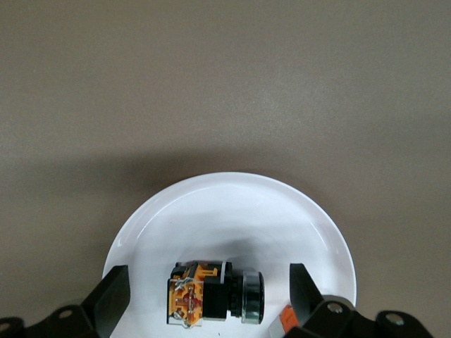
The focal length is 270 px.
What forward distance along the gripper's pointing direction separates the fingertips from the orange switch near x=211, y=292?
17 mm
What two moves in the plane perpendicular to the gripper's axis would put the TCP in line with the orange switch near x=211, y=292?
right by 1 mm; down by 26 mm
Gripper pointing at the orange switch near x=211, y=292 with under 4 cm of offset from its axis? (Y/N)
Y
